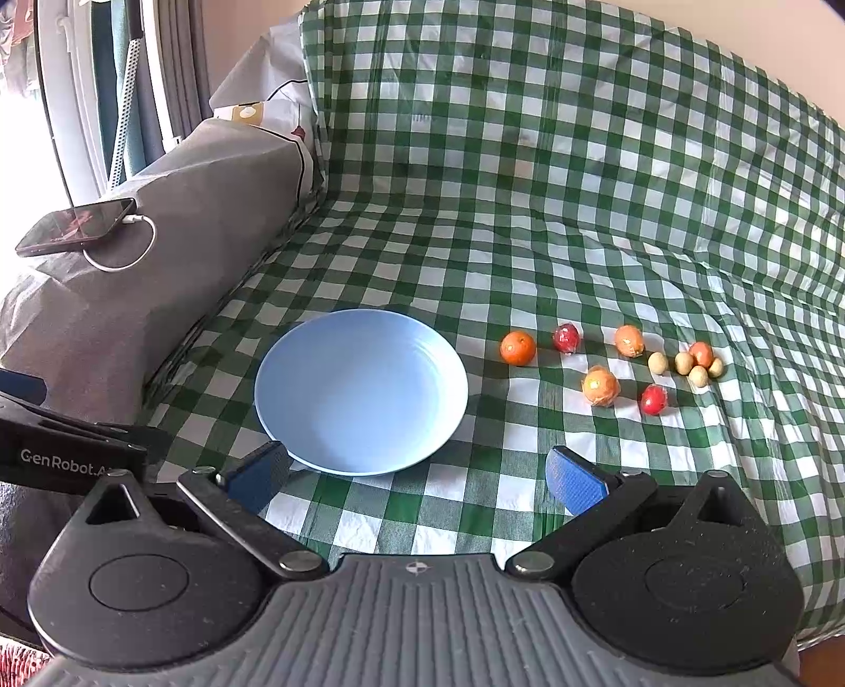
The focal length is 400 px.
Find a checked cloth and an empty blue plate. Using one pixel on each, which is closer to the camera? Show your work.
Checked cloth: at (581, 185), depth ≈ 60.0 cm
Empty blue plate: at (360, 391), depth ≈ 37.7 cm
Comparison: 37.7 < 60.0
Answer: empty blue plate
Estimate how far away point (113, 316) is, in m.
0.277
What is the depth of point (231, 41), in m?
0.692
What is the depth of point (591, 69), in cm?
48.1
